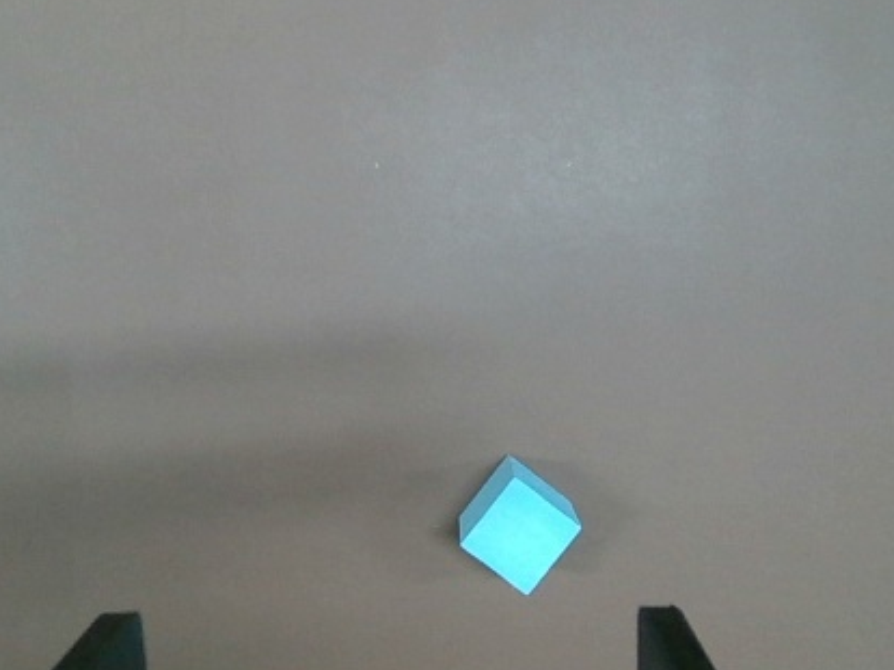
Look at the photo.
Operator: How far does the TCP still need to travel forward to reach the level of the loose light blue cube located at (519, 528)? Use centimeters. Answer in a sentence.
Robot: Along the tool axis, the loose light blue cube located at (519, 528) sits beyond the tool tip by 38.3 cm.
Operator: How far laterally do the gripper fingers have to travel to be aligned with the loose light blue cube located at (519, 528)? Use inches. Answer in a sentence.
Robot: Lining my fingers up with the loose light blue cube located at (519, 528) takes a sideways move of 2.4 in to the right.
